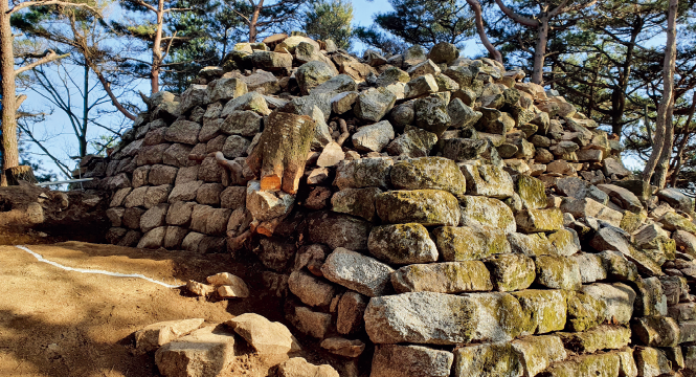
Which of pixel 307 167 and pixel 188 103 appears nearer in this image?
pixel 307 167

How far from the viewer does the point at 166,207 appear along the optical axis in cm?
549

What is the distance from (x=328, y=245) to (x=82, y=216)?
4.33m

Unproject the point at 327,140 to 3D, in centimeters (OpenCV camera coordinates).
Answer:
(-25, -57, 462)

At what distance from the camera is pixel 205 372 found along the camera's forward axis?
8.57 feet

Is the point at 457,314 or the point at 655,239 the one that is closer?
the point at 457,314

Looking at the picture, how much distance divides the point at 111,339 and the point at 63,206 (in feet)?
12.1

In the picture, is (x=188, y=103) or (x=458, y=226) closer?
(x=458, y=226)

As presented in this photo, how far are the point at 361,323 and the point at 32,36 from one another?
1438cm

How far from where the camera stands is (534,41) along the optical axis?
12.4 m

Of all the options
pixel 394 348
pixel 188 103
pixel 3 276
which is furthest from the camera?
pixel 188 103

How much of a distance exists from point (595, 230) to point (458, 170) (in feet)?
6.75

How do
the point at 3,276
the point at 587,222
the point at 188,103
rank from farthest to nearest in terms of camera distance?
the point at 188,103
the point at 587,222
the point at 3,276

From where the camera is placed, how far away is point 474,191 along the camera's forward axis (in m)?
3.79

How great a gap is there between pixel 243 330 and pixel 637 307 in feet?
13.1

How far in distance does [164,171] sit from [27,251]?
2.03 metres

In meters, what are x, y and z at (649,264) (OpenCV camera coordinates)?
(3.46, 0.87, 4.44)

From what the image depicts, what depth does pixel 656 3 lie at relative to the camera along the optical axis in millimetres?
9891

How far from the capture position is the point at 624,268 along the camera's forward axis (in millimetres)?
4137

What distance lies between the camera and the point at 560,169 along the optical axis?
6.42 m

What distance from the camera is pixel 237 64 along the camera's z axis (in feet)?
23.5

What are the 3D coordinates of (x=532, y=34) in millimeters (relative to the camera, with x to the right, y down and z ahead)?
(6180, -5179, 12977)

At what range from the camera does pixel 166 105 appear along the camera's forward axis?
6.44 metres
